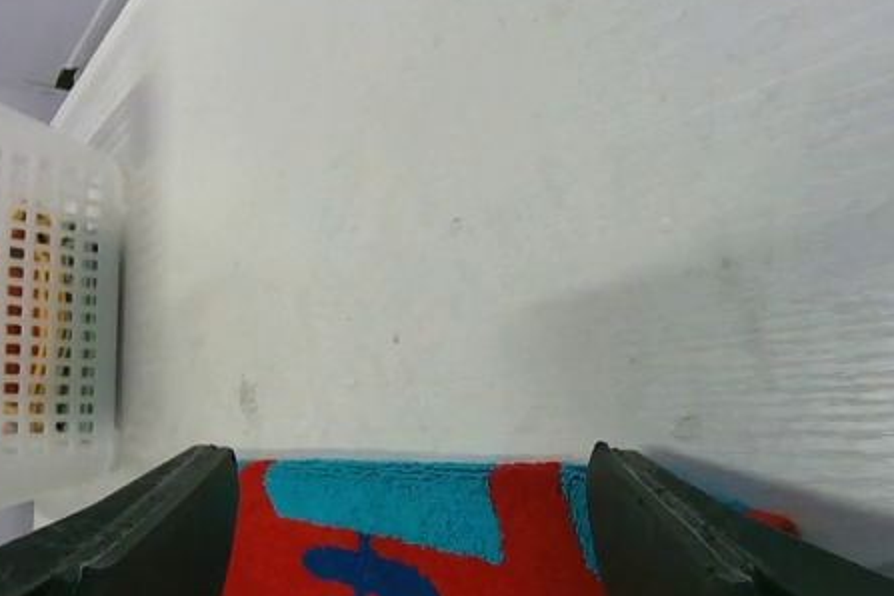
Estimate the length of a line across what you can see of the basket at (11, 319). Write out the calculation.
Real span ~ 21.5 cm
Edges: (3, 507), (20, 115)
Span in pixels = sqrt((20 - 3)**2 + (507 - 115)**2) = 392 px
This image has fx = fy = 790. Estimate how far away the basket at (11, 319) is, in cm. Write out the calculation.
Depth = focal length * real span / span in pixels = 790 * 21.5 / 392 = 43.3 cm
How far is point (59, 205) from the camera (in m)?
0.45
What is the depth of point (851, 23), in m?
0.12
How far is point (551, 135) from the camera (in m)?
0.18
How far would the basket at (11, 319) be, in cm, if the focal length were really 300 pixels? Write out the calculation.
Depth = focal length * real span / span in pixels = 300 * 21.5 / 392 = 16.5 cm
